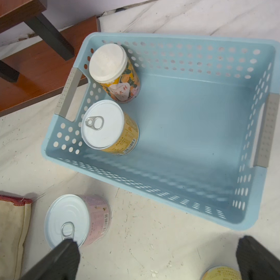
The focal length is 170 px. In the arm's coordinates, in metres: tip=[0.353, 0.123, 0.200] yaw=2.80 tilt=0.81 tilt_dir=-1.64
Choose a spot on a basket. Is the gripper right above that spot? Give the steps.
Basket: pixel (270, 76)
Where the gripper would land: (189, 221)
Gap right in the picture ≈ 0.111 m
Gap up in the picture ≈ 0.158 m
Picture right, in the arm's axes = (cos(yaw), sin(yaw)) = (cos(2.80), sin(2.80)) = (-0.942, 0.335)
Picture up, in the arm's axes = (-sin(yaw), cos(yaw)) = (-0.335, -0.942)
Move = gap right × picture right + gap up × picture up = 0.111 × (-0.942, 0.335) + 0.158 × (-0.335, -0.942) = (-0.157, -0.112) m
Target = tip + move = (0.353, 0.123) + (-0.157, -0.112) = (0.196, 0.011) m
Distance to move = √((-0.157)² + (-0.112)²) = 0.193 m
Lined up (within 0.02 m)? 0.193 ≥ 0.02, so no
